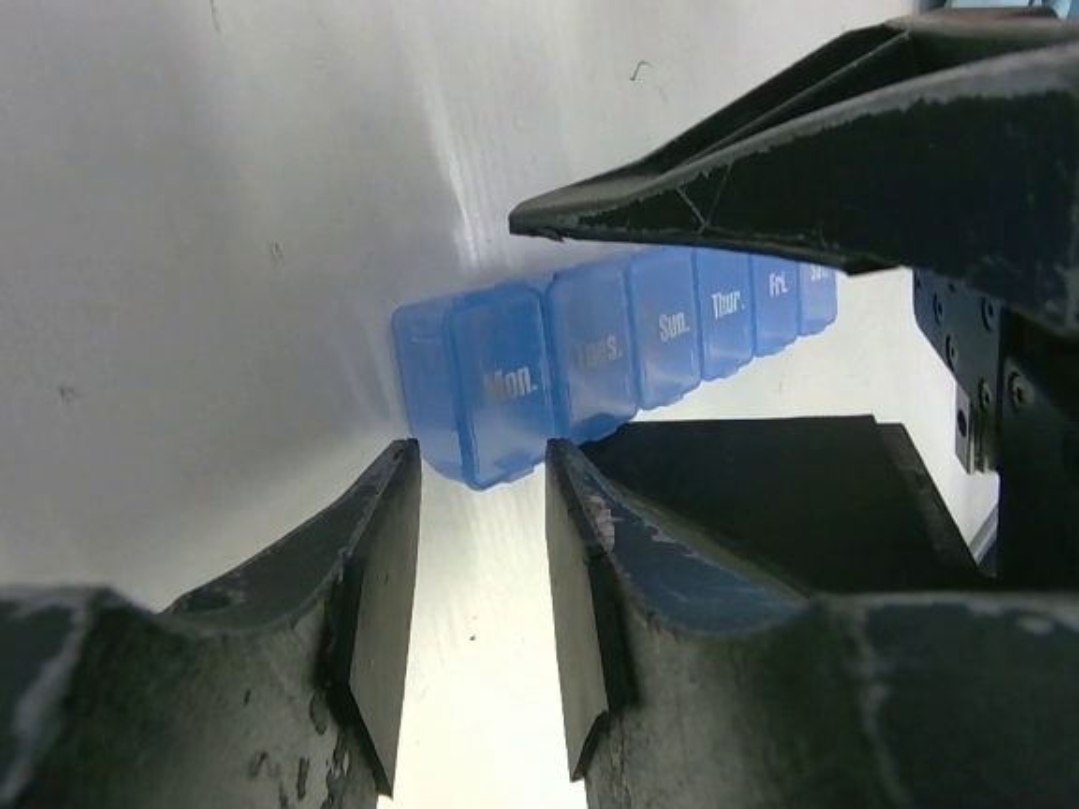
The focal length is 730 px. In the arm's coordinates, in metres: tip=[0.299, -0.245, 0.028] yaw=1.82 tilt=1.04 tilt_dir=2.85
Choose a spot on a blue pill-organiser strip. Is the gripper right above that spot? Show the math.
Blue pill-organiser strip: pixel (519, 364)
Where the gripper would land: (479, 452)
Error right in the image ≈ 0.008 m
Error up in the image ≈ 0.018 m
Image right, in the arm's axes = (cos(yaw), sin(yaw)) = (cos(1.82), sin(1.82)) = (-0.247, 0.969)
Image up, in the arm's axes = (-sin(yaw), cos(yaw)) = (-0.969, -0.247)
Move = error right * image right + error up * image up = 0.008 * (-0.247, 0.969) + 0.018 * (-0.969, -0.247) = (-0.019, 0.003) m
Goal = tip + move = (0.299, -0.245) + (-0.019, 0.003) = (0.280, -0.242) m
Distance to move = sqrt((-0.019)^2 + 0.003^2) = 0.019 m
Lined up (within 0.02 m)? 0.019 < 0.02, so yes
